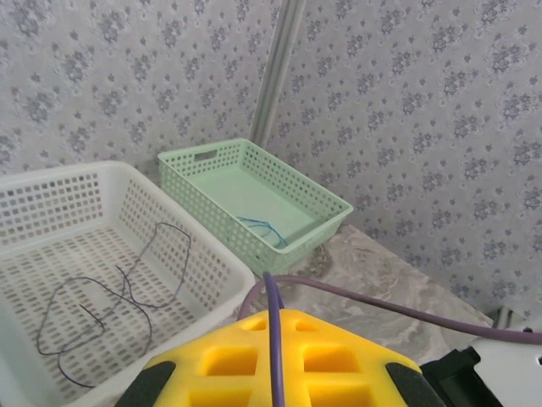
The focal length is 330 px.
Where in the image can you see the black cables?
(127, 284)

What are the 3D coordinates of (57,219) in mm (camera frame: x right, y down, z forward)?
(-339, 24, 511)

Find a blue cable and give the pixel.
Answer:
(267, 224)

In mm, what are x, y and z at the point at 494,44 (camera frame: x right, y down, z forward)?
(393, -286, 589)

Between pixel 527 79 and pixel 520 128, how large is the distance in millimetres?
84

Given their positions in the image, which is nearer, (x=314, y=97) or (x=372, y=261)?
(x=372, y=261)

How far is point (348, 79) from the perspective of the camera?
77.5 cm

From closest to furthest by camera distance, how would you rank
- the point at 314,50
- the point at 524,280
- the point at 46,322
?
the point at 46,322 → the point at 524,280 → the point at 314,50

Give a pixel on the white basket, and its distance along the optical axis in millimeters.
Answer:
[68, 199], 515 millimeters

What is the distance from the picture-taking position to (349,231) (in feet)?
2.522

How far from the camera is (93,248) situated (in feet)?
1.706

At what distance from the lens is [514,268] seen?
2.176ft

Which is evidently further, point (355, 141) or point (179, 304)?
point (355, 141)

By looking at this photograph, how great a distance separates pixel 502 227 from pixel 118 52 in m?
0.794

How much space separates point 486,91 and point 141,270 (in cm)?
68.6

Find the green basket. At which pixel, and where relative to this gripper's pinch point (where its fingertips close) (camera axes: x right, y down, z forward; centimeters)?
(212,203), offset (-11.2, -3.5, 49.0)

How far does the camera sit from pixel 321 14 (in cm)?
77.3

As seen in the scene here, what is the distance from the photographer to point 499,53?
589 mm

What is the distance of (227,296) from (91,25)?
1.535 ft

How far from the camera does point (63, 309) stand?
0.424 metres

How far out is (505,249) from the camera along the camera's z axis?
2.181 ft
